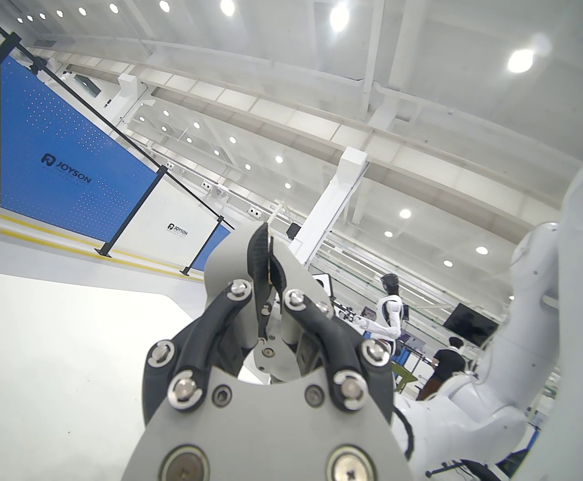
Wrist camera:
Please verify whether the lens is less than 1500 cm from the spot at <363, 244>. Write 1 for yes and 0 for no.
1
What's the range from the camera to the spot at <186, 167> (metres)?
7.33
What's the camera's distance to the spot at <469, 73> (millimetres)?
3018
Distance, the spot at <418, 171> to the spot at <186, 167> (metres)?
6.76
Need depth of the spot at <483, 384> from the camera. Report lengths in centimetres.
34
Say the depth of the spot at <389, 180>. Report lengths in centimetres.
513
